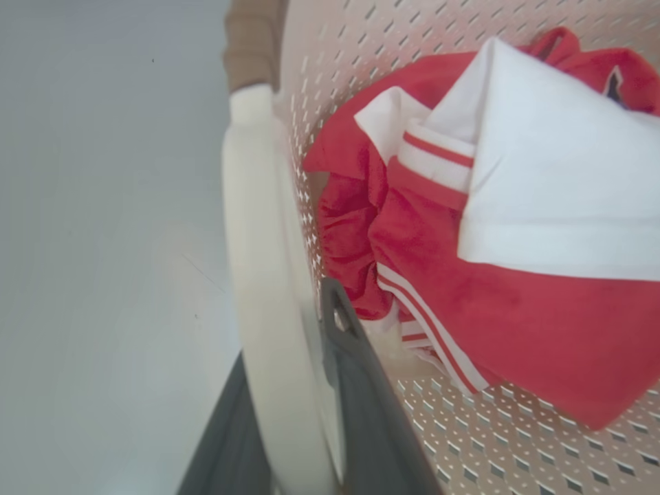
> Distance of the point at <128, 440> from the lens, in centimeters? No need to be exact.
Around 23cm.
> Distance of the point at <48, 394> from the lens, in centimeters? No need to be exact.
Around 22cm.
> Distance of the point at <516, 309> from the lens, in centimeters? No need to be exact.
Around 14cm.
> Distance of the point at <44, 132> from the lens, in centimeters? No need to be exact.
Around 20cm.
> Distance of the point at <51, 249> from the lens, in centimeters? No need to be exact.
Around 21cm.
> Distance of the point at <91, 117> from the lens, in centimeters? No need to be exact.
Around 20cm.
